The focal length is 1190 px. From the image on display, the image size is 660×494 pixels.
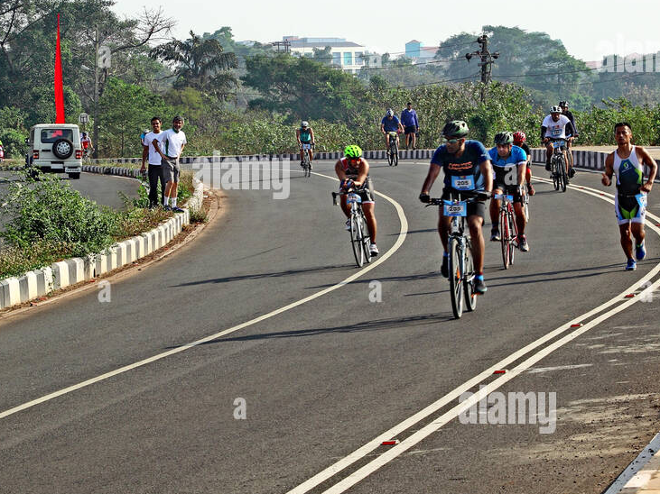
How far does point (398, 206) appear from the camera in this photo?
90.7 ft

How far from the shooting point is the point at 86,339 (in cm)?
1297

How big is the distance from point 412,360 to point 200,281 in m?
6.72

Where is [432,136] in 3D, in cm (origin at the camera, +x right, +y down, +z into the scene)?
(526, -567, 6153)

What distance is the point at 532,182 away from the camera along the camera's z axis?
32.3m

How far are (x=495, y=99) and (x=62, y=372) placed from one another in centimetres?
4928

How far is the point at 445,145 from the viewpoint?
13.5m

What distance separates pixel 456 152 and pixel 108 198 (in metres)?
21.2

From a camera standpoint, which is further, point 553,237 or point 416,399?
point 553,237

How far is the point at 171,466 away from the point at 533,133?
167 ft

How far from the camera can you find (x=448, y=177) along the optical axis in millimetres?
13543

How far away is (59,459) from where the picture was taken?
8.13 m

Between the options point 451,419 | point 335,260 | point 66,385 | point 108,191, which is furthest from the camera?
point 108,191

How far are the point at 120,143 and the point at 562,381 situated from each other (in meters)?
67.4

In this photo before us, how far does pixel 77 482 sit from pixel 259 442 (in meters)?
1.45

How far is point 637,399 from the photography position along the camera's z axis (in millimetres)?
9390

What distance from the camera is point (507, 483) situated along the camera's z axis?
735 cm

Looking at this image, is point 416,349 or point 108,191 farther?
point 108,191

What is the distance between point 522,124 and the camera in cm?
5655

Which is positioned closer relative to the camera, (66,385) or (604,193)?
(66,385)

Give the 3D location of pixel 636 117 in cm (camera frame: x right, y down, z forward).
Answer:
(1388, -591, 5528)

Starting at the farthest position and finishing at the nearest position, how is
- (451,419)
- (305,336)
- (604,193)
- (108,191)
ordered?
(108,191) → (604,193) → (305,336) → (451,419)

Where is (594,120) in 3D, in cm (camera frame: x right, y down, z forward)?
(1277, -616, 5870)
